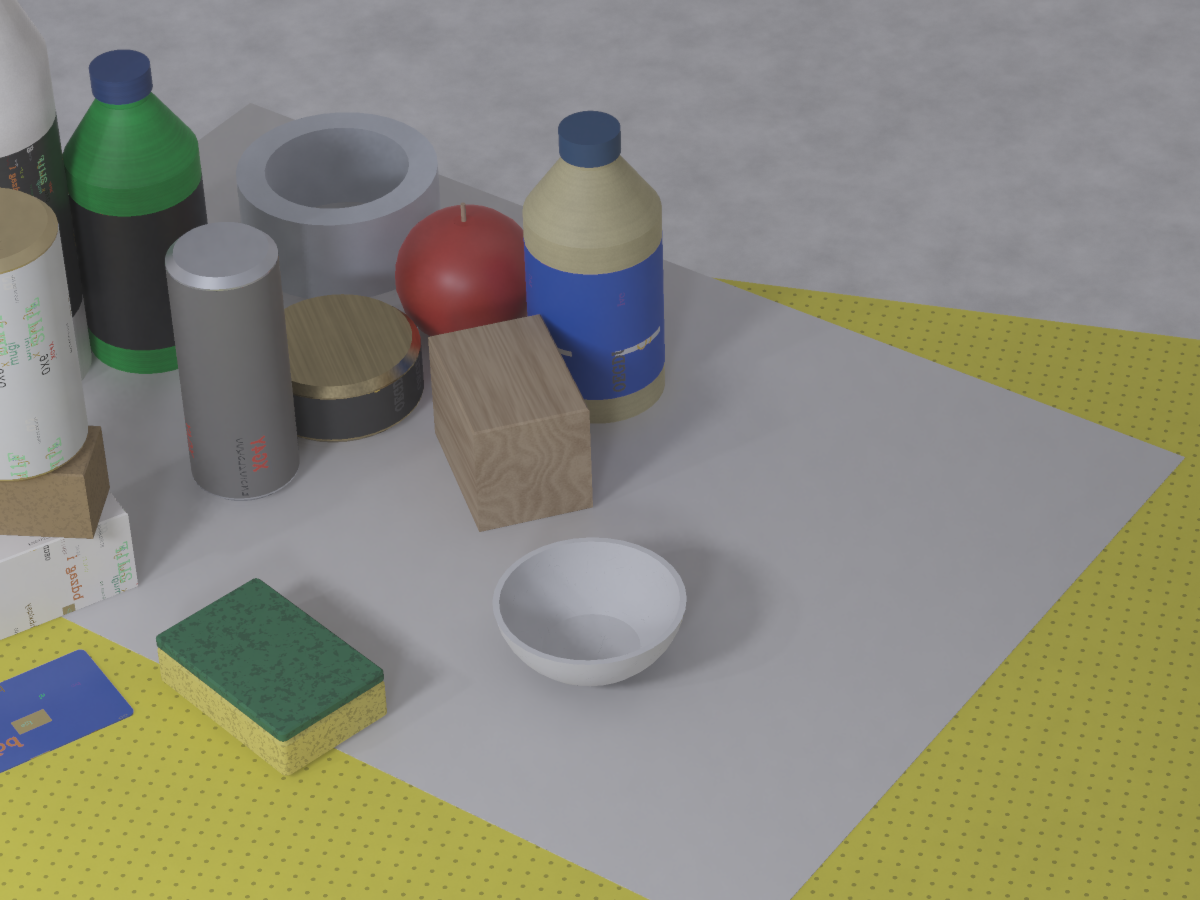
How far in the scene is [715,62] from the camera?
12.265ft

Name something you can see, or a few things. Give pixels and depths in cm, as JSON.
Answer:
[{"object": "block", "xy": [511, 422], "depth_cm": 167.1}]

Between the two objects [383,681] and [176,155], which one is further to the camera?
[176,155]

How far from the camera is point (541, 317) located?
1736mm

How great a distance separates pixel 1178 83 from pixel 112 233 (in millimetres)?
2119

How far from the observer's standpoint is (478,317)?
1783 millimetres

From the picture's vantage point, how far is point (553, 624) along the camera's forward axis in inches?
64.69

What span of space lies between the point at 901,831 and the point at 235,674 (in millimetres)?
305

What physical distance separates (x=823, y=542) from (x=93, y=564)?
345mm

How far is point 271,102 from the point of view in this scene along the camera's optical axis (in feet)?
12.143

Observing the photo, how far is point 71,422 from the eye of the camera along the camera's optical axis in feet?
5.267

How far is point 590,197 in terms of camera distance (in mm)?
1699

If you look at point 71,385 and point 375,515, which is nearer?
point 71,385

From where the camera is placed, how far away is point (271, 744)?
156.7 centimetres

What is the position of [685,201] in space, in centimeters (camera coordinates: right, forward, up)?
(8.5, 353.8, 24.8)

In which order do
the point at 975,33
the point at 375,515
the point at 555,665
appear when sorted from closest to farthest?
the point at 555,665, the point at 375,515, the point at 975,33

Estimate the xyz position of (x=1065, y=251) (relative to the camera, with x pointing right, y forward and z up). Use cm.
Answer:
(45.3, 345.3, 19.3)

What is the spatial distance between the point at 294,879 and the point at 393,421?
1.019 feet
